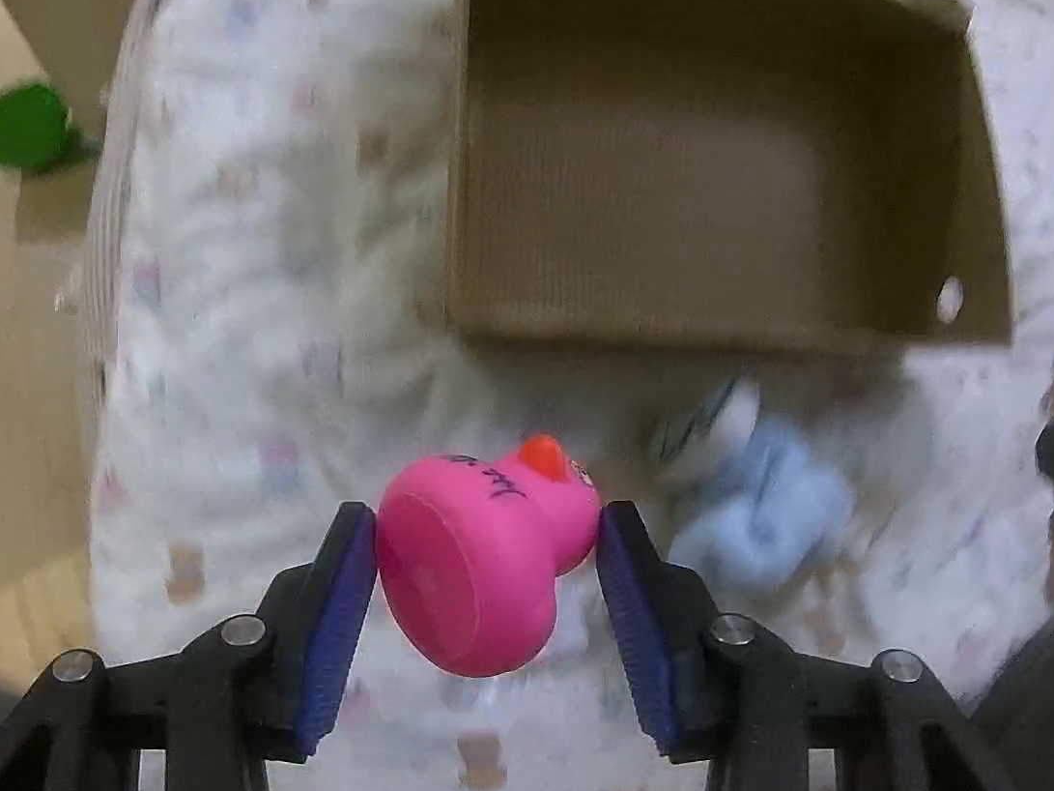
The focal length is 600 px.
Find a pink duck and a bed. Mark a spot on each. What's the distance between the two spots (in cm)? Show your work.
Pink duck: pixel (483, 562), depth: about 9.0 cm
Bed: pixel (263, 281), depth: about 28.9 cm
Difference across the image: about 13.4 cm
Depth difference = 28.9 - 9.0 = 19.9 cm
Distance = sqrt(difference across the image^2 + depth difference^2) = sqrt(13.4^2 + 19.9^2) = 24.0 cm
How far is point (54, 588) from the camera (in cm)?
67.4
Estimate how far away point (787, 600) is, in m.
0.24
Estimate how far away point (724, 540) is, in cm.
19.2
